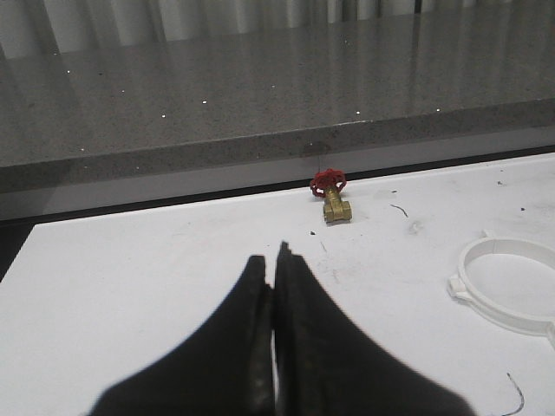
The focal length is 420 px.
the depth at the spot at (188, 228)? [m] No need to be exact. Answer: 0.58 meters
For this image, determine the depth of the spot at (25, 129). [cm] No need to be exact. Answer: 67 centimeters
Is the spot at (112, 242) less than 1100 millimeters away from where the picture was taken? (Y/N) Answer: Y
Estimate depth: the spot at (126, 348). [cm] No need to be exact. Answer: 42 centimeters
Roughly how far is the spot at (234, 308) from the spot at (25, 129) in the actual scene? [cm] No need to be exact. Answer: 71 centimeters
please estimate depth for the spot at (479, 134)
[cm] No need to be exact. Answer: 63 centimeters
